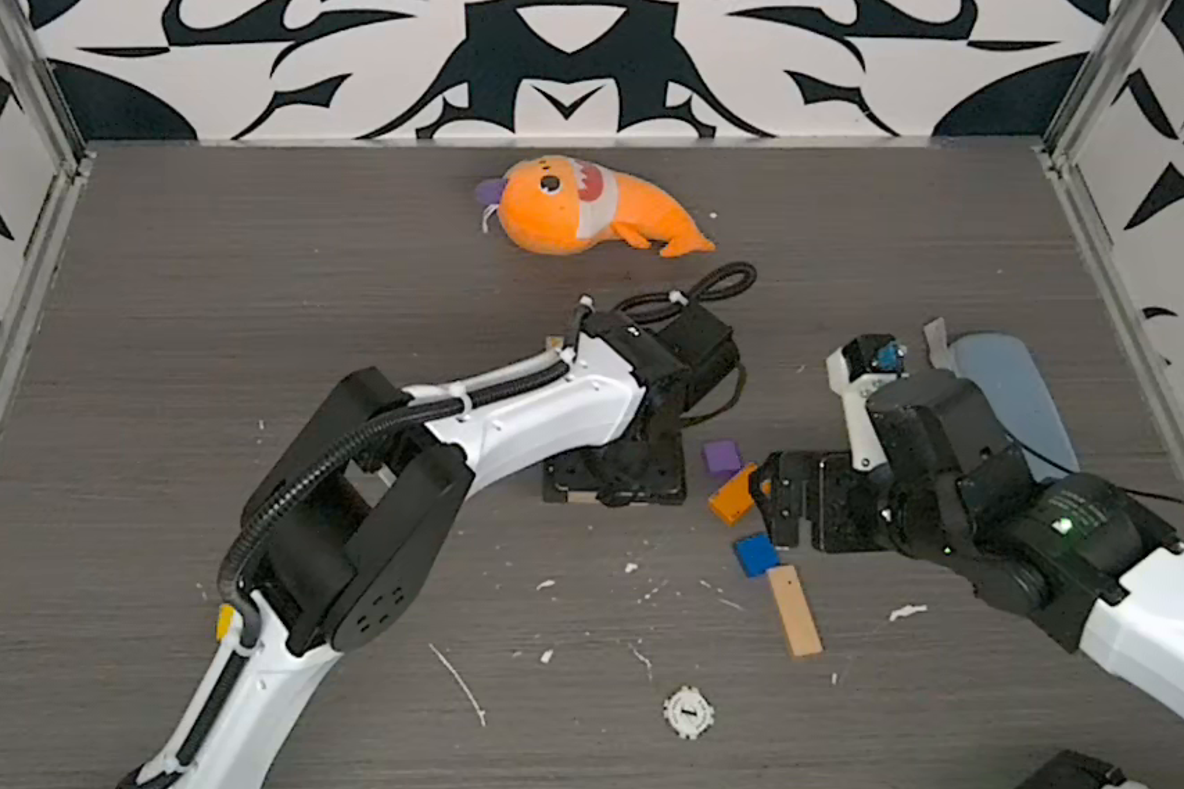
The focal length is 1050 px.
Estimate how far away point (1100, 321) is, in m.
1.091
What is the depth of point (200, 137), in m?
1.285
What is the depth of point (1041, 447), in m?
0.959
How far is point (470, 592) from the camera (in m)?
0.898
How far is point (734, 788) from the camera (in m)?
0.796
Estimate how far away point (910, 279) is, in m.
1.123
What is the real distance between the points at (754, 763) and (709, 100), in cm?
71.6
